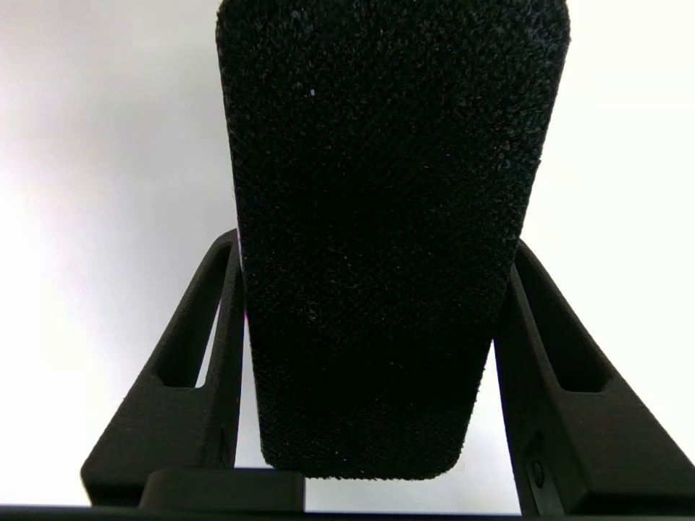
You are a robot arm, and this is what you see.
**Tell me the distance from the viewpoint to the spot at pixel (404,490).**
approximately 0.232 meters

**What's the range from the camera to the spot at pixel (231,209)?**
approximately 0.181 meters

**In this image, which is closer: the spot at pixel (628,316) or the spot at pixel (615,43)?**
the spot at pixel (615,43)

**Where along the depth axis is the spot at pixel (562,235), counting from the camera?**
approximately 0.177 meters

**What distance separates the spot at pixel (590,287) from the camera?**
approximately 0.184 meters

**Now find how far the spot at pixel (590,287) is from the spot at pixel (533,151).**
approximately 0.123 meters

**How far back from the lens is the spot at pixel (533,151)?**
approximately 0.081 meters

